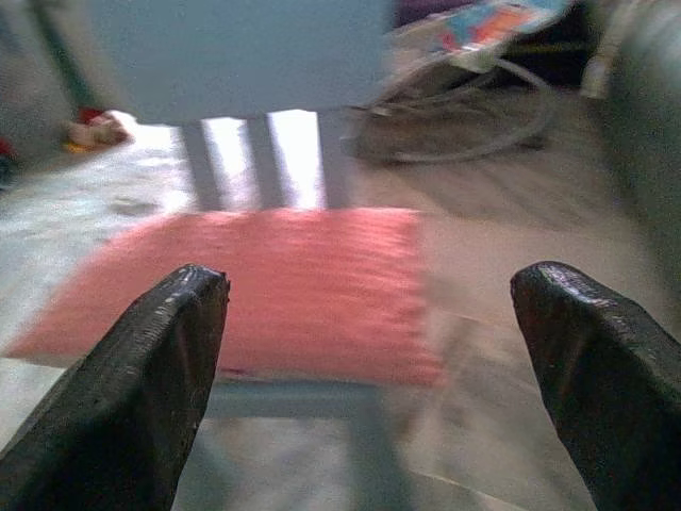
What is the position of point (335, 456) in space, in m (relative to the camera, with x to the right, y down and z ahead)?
(-0.013, 0.339, 0.709)

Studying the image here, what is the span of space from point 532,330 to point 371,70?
18.71 inches

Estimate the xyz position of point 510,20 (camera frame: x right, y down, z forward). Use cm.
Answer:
(49.2, -67.4, 128.7)

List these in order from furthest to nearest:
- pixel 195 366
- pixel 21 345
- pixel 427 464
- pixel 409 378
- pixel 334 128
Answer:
pixel 427 464 → pixel 334 128 → pixel 21 345 → pixel 409 378 → pixel 195 366

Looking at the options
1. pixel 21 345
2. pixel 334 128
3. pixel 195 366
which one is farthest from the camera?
pixel 334 128

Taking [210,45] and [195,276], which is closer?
[195,276]

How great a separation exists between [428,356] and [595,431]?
31.7 cm

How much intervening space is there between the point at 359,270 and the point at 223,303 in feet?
1.119

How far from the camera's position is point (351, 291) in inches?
16.51

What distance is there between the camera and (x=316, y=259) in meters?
0.453

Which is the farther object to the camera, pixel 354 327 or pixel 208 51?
pixel 208 51

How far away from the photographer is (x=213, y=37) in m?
0.508

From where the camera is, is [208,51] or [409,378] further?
[208,51]

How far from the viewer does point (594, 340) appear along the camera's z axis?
0.072 m

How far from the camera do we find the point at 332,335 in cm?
39.2

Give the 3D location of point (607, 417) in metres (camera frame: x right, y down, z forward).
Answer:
(0.042, 0.027, 0.070)

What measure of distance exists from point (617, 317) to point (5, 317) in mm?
1271

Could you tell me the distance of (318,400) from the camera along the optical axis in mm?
427

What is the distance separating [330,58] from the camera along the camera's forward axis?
508 millimetres

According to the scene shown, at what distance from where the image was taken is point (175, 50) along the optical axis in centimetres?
51.7

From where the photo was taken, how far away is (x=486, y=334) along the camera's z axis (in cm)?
82.6

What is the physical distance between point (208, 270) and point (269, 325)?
321 millimetres

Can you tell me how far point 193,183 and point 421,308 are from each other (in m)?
0.373
